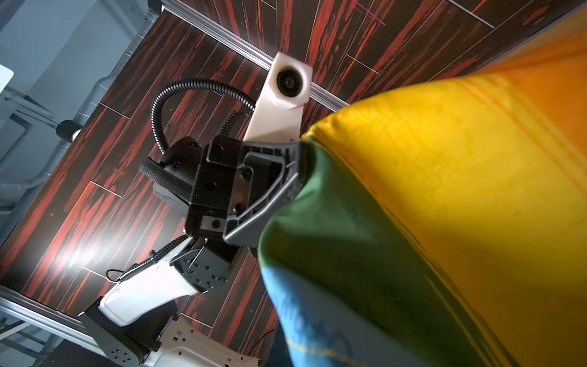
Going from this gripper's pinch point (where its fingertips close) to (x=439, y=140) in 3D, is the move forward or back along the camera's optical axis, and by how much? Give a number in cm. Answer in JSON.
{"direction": "back", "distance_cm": 2.6}

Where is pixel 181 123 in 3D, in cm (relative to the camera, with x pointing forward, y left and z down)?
(74.2, 42.5, -19.7)

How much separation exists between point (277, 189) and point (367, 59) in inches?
24.31

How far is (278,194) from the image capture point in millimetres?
89

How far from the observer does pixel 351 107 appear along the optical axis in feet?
0.264

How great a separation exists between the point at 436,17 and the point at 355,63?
0.226 metres

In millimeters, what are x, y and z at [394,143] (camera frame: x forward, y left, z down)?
(74, -34, -13)

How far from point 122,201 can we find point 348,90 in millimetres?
855

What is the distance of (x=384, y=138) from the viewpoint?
0.075 metres

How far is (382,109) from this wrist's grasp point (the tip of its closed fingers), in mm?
83

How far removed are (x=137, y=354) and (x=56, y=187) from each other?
69.2cm

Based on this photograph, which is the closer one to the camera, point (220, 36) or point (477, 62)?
point (477, 62)

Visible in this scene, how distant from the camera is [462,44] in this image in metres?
0.432

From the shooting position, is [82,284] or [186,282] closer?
[186,282]

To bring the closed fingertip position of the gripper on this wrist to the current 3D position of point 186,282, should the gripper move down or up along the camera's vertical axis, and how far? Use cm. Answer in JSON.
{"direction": "down", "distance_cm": 6.7}

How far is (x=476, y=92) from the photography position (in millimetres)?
64

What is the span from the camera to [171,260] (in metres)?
0.253

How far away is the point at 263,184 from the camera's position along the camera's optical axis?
0.429 ft

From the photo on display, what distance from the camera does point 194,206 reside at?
138 millimetres

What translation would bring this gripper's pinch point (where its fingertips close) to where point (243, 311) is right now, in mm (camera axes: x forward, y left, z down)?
(622, 192, 375)

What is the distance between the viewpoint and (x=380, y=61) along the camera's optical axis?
0.563 m

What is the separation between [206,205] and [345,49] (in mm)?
604

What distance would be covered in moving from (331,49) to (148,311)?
2.322 feet

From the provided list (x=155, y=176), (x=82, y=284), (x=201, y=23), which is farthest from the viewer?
(x=201, y=23)

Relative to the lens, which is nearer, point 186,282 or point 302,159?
point 302,159

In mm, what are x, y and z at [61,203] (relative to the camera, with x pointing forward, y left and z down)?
(662, 765, 67)

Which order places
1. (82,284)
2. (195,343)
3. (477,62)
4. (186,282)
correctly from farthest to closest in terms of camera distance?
(82,284), (477,62), (195,343), (186,282)
